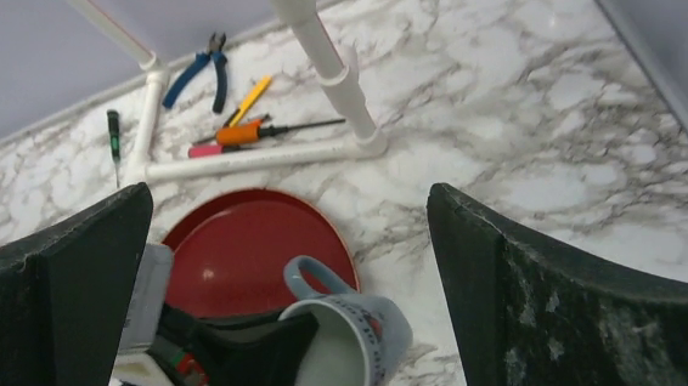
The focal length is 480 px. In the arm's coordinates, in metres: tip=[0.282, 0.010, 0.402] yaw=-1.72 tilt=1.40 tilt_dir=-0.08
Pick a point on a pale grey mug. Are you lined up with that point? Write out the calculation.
Pale grey mug: at (362, 341)
Where the gripper would land if it went straight down: (458, 334)
Gap right in the picture ≈ -0.024 m
Gap up in the picture ≈ -0.028 m
Picture right, in the arm's axes = (cos(yaw), sin(yaw)) = (cos(-1.72), sin(-1.72)) = (-0.149, -0.989)
Picture up, in the arm's axes = (-sin(yaw), cos(yaw)) = (0.989, -0.149)
Move = gap right × picture right + gap up × picture up = -0.024 × (-0.149, -0.989) + (-0.028) × (0.989, -0.149) = (-0.024, 0.028) m
New position = tip + move = (0.282, 0.010) + (-0.024, 0.028) = (0.258, 0.038) m
Distance to move = √((-0.024)² + 0.028²) = 0.037 m
Lined up (within 0.02 m)? 0.037 ≥ 0.02, so no
